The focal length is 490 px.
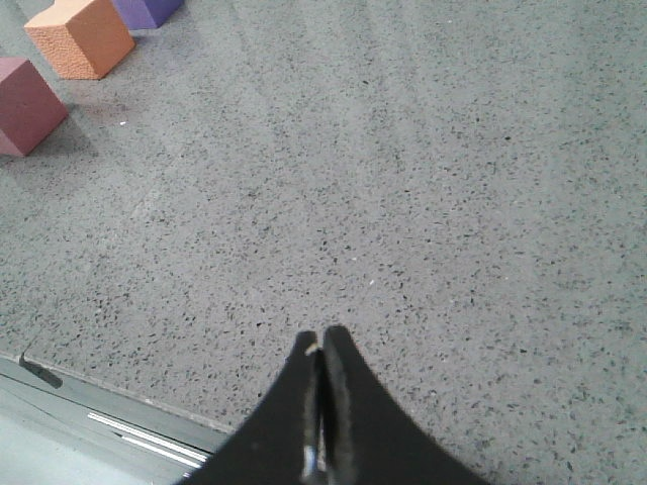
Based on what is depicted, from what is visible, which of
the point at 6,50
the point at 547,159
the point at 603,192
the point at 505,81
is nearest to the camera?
the point at 603,192

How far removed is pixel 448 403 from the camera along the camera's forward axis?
0.206 metres

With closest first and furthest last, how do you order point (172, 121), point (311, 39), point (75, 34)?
point (172, 121)
point (311, 39)
point (75, 34)

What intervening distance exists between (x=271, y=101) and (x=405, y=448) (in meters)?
0.354

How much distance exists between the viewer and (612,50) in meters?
0.322

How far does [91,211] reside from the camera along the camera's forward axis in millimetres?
360

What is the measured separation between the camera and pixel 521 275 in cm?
23.5

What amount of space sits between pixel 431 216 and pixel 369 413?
8.07 inches

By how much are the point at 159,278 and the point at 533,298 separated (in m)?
0.207

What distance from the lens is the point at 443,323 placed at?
229 mm

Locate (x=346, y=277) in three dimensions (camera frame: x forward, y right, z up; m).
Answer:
(0.261, 0.010, -0.024)

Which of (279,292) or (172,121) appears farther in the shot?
(172,121)

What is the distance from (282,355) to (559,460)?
124 mm

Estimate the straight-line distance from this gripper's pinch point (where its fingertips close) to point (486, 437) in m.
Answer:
0.109

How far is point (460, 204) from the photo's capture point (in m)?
0.273

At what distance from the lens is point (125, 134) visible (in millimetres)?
417

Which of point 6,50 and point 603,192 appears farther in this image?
point 6,50

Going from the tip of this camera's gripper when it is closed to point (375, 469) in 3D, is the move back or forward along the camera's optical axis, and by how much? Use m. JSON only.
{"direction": "back", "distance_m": 0.054}

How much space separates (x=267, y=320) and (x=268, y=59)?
0.268 metres

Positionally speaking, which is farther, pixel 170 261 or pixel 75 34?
pixel 75 34

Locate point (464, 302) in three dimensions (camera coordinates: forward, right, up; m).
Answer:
(0.234, 0.065, -0.033)

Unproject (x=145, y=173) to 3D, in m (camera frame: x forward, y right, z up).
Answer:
(0.374, -0.137, 0.044)

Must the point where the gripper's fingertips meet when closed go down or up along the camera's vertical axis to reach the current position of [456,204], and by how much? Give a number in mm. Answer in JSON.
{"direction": "up", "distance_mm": 47}

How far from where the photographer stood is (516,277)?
0.235 meters

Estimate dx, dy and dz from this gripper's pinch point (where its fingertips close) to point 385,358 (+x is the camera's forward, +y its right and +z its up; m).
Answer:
(0.109, 0.026, -0.026)

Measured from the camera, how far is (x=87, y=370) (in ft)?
0.875

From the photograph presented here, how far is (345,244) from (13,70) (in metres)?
0.333
